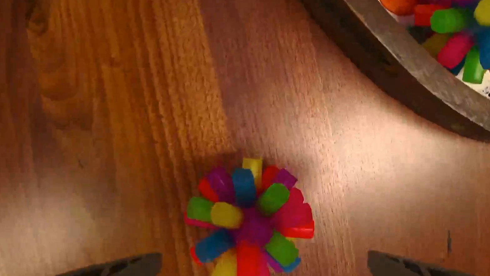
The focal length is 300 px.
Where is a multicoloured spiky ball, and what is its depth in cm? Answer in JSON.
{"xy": [254, 208], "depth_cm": 15.9}
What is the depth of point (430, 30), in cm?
17.4
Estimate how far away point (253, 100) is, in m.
0.201
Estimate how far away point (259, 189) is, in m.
0.173
